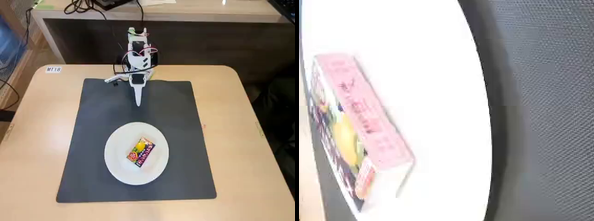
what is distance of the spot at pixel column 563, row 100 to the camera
16.6 cm from the camera.
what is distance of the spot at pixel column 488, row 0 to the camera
18.0 cm from the camera.
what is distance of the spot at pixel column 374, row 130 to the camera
25.4 cm from the camera.
